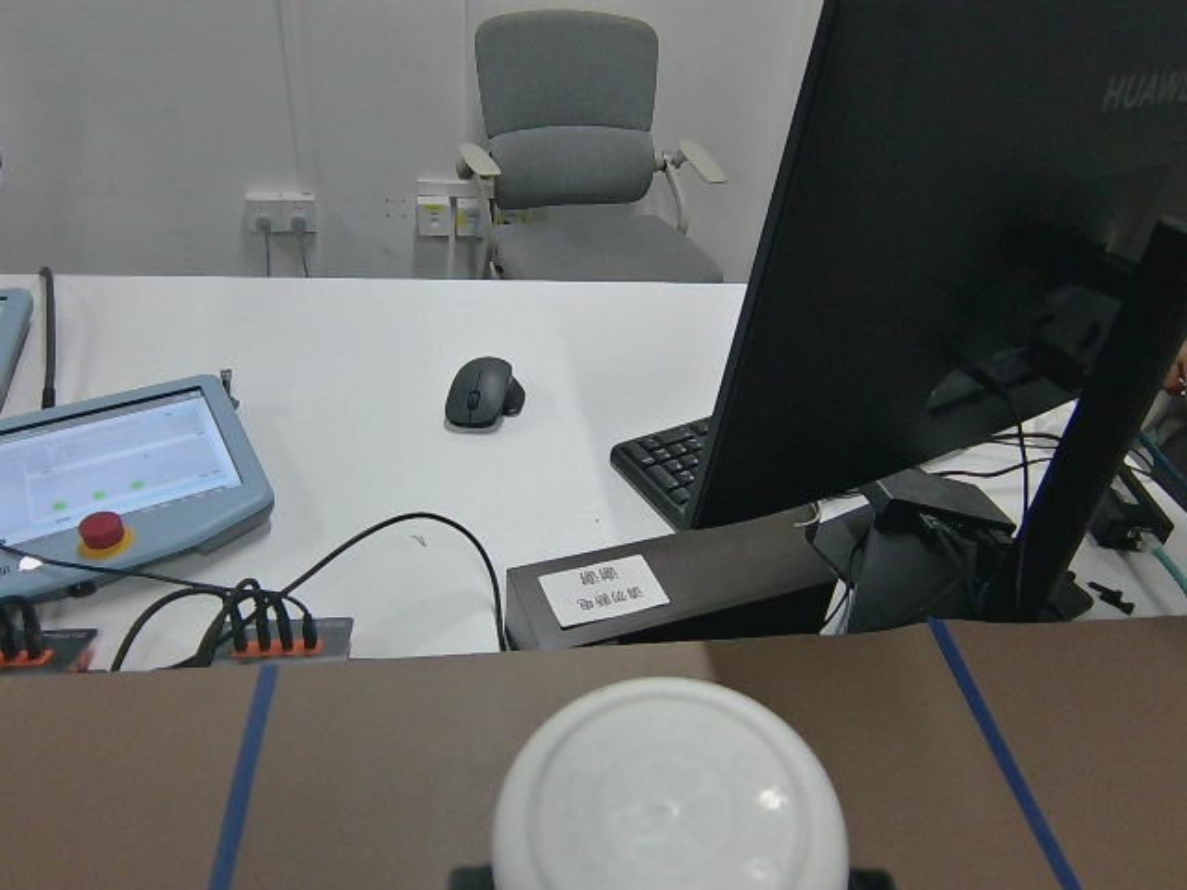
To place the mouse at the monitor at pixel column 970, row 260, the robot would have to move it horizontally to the right in the image.
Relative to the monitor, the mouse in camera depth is farther.
